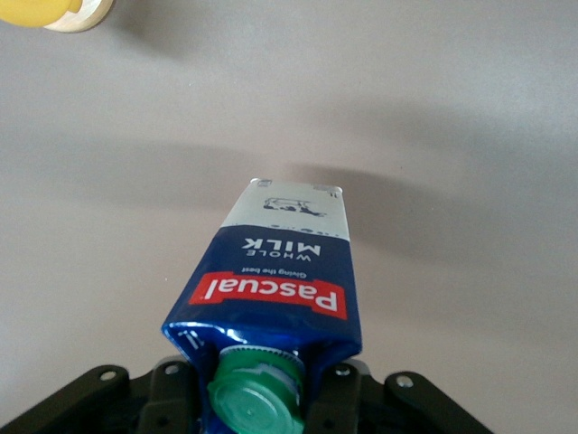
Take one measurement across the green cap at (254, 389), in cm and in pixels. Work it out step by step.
True size ≈ 3.0 cm
Opposite edges: (208, 389), (302, 389)
Size in pixels = 302 − 208 = 94 px
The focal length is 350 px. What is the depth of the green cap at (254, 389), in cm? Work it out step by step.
Depth = focal length × true size / size in pixels = 350 × 3.0 / 94 = 11.2 cm
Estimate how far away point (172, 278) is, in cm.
49.8
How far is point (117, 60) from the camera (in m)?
0.40
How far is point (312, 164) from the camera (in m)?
0.43
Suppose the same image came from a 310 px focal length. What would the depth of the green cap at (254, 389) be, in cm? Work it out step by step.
Depth = focal length × true size / size in pixels = 310 × 3.0 / 94 = 9.9 cm
